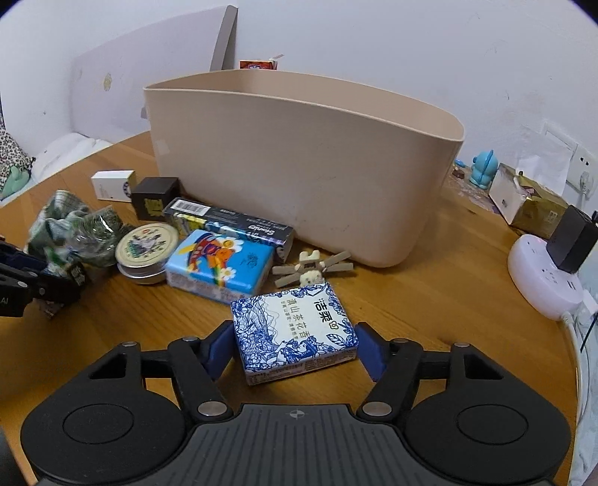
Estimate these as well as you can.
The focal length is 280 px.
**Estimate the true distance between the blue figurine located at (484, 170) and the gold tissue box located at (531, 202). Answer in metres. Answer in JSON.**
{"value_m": 0.123}

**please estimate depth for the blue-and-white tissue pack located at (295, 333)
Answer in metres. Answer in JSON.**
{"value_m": 0.135}

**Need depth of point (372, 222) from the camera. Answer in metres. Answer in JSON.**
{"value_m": 0.183}

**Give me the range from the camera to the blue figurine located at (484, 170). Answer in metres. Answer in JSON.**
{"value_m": 0.378}

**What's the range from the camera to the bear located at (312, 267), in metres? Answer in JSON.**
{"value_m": 0.197}

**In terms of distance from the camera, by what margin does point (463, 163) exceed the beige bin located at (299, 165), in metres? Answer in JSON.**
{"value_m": 0.299}

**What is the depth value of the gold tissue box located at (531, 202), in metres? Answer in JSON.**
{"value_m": 0.279}

